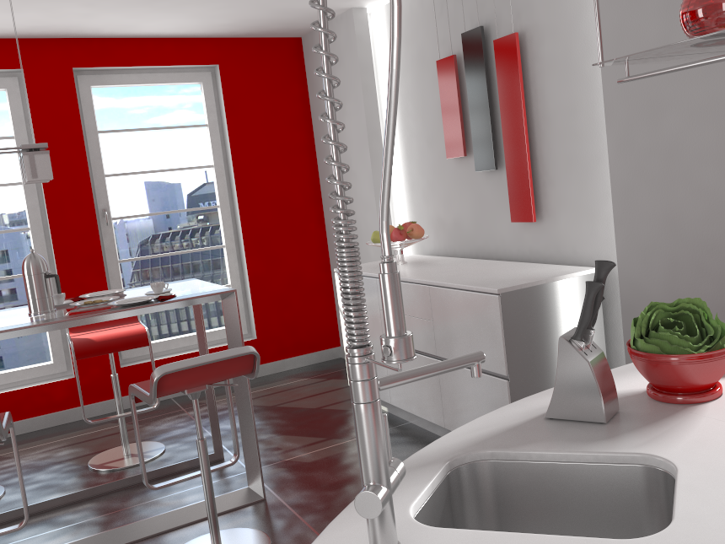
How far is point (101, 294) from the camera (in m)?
3.694
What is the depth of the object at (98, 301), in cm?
341.7
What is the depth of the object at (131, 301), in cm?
328.7
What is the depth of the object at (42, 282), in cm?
331.2
